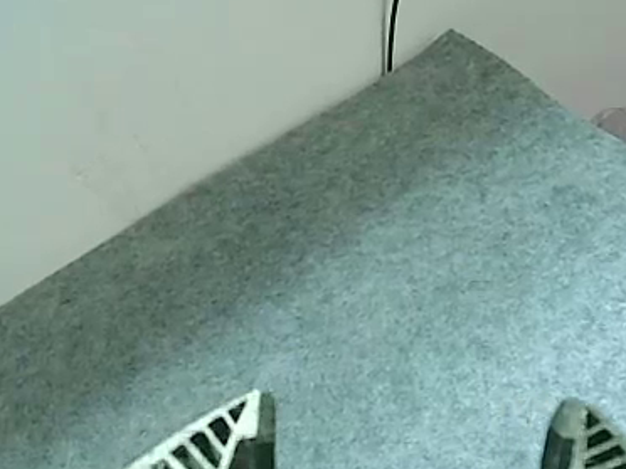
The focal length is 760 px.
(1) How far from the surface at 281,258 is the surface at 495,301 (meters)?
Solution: Estimated: 0.12 m.
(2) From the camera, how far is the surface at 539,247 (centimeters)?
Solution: Maybe 42 cm.
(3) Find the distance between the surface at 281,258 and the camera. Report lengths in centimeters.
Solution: Close to 44 cm.
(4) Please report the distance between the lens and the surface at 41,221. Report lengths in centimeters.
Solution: It's about 44 cm away.
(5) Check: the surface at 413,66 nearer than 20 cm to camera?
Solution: No
